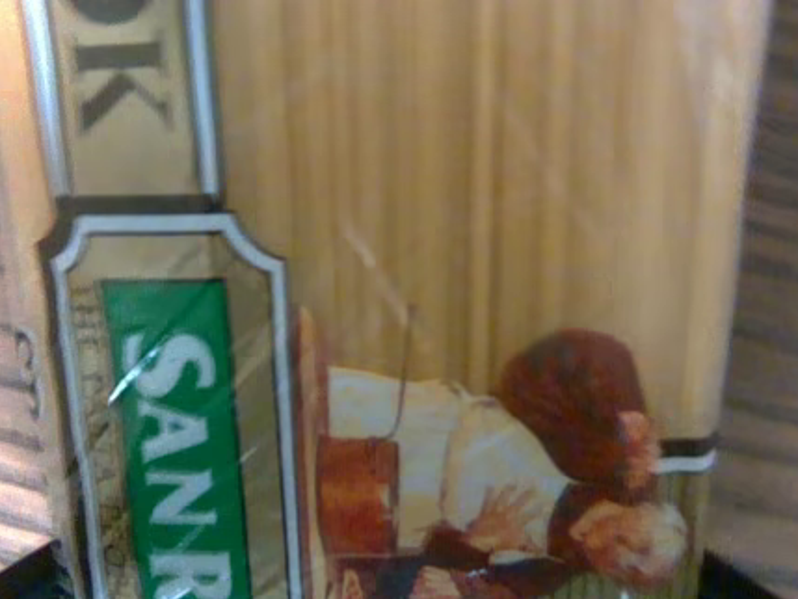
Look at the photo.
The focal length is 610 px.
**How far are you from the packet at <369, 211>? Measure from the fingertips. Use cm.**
Distance is 6.0 cm.

